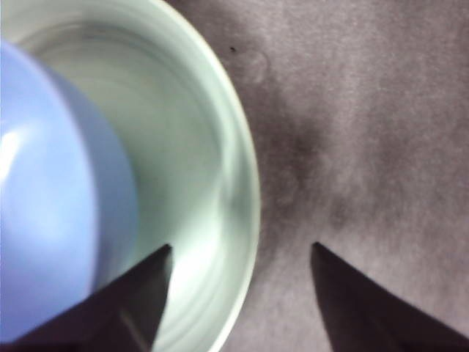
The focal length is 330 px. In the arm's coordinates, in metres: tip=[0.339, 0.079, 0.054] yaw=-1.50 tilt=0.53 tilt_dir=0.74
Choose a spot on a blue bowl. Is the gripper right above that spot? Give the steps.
Blue bowl: pixel (44, 183)
Going straight down, the gripper lands at: (244, 253)
Error right in the picture ≈ -0.111 m
Error up in the picture ≈ 0.026 m
Picture right, in the arm's axes = (cos(yaw), sin(yaw)) = (cos(-1.50), sin(-1.50)) = (0.071, -0.997)
Picture up, in the arm's axes = (-sin(yaw), cos(yaw)) = (0.997, 0.071)
Move = error right × picture right + error up × picture up = -0.111 × (0.071, -0.997) + 0.026 × (0.997, 0.071) = (0.018, 0.113) m
New position = tip + move = (0.339, 0.079) + (0.018, 0.113) = (0.357, 0.192) m
Distance to move = √(0.018² + 0.113²) = 0.114 m
Lined up (within 0.02 m)? 0.114 ≥ 0.02, so no
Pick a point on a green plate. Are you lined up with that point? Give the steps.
Green plate: pixel (197, 146)
Going straight down, the gripper lands at: (244, 253)
Error right in the picture ≈ -0.030 m
Error up in the picture ≈ 0.044 m
Picture right, in the arm's axes = (cos(yaw), sin(yaw)) = (cos(-1.50), sin(-1.50)) = (0.071, -0.997)
Picture up, in the arm's axes = (-sin(yaw), cos(yaw)) = (0.997, 0.071)
Move = error right × picture right + error up × picture up = -0.030 × (0.071, -0.997) + 0.044 × (0.997, 0.071) = (0.042, 0.033) m
New position = tip + move = (0.339, 0.079) + (0.042, 0.033) = (0.381, 0.112) m
Distance to move = √(0.042² + 0.033²) = 0.053 m
Lined up (within 0.02 m)? 0.053 ≥ 0.02, so no
